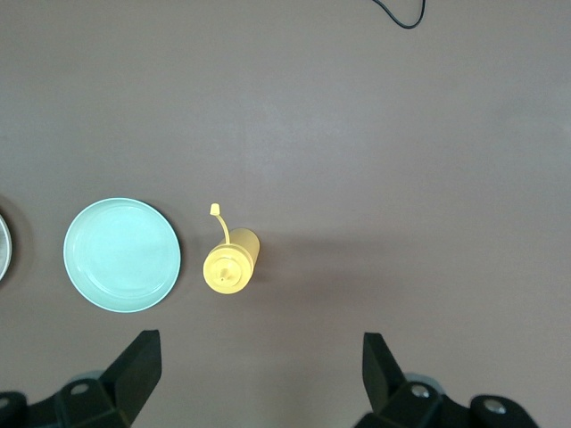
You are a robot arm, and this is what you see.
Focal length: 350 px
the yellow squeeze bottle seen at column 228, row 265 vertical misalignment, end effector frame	0.034 m down
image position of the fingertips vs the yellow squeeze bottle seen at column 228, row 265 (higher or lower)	Lower
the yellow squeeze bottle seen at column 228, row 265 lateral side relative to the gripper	Left
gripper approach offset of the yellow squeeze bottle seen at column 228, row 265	0.268 m
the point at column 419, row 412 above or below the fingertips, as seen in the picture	Below
